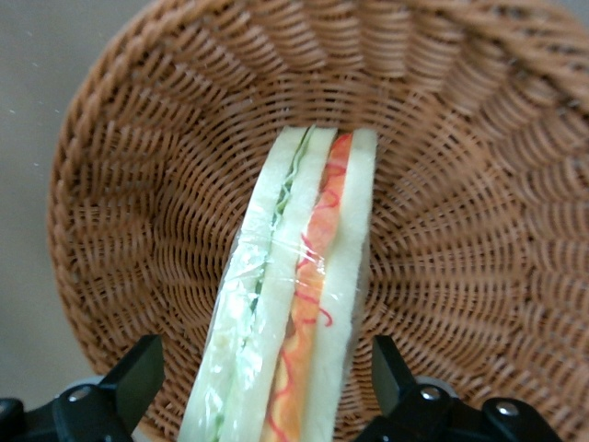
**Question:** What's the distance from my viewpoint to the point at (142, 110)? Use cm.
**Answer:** 17.7

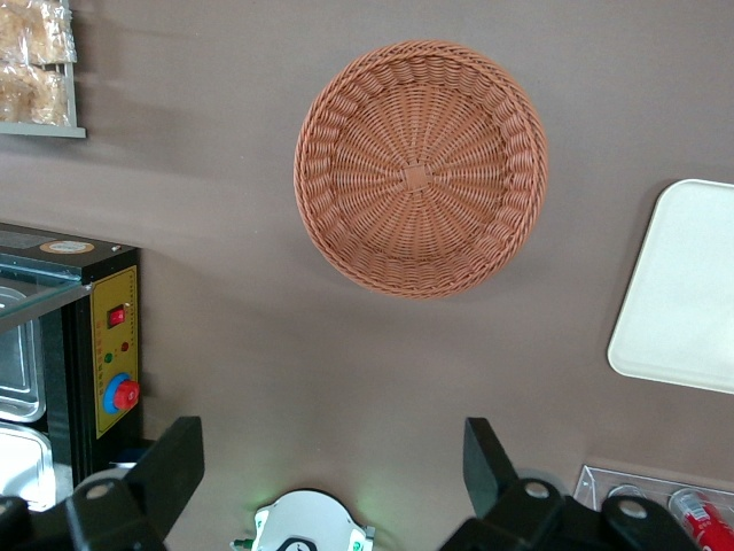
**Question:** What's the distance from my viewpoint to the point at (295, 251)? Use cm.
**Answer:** 61.9

